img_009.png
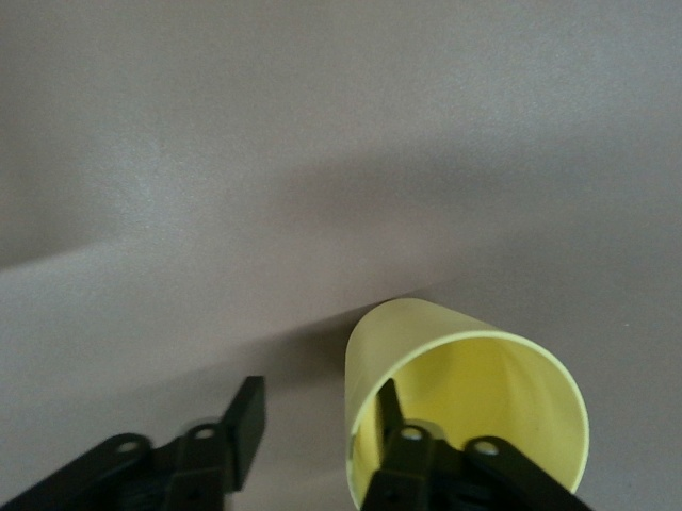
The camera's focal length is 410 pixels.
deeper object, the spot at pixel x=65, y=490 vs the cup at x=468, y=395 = The cup at x=468, y=395.
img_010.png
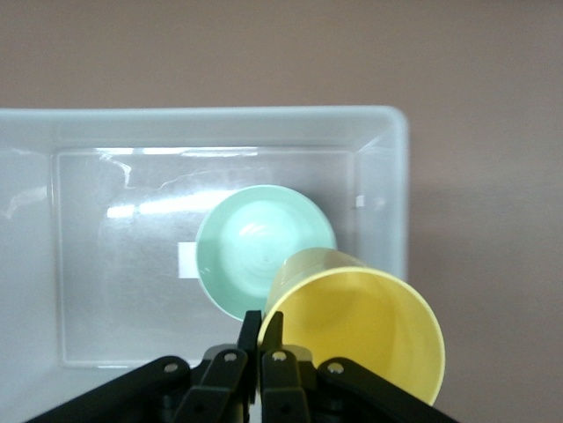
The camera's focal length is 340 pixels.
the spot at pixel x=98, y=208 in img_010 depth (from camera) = 333 millimeters.
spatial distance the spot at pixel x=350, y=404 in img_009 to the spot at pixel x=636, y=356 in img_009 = 179 millimeters.
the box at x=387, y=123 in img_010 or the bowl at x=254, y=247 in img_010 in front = The box.
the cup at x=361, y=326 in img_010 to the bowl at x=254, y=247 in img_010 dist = 160 millimeters.
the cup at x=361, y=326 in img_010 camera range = 200 millimeters.
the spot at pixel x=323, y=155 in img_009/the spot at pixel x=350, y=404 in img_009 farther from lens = The spot at pixel x=323, y=155 in img_009.
